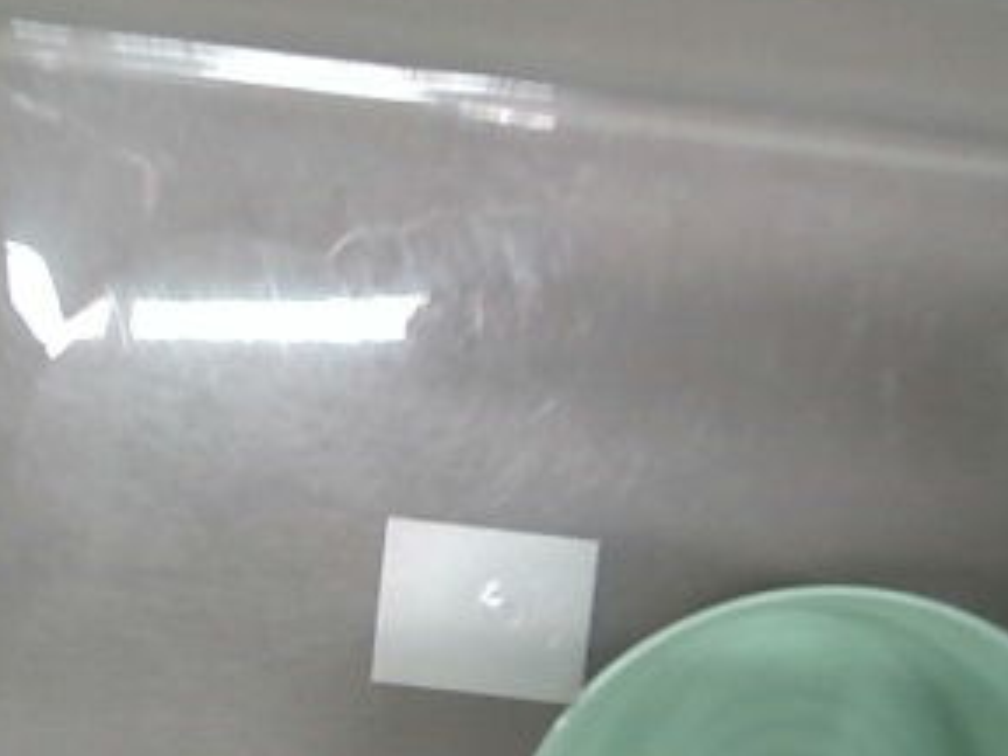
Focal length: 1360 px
is the small white label thinner than 1.9 cm across
(yes/no)
No

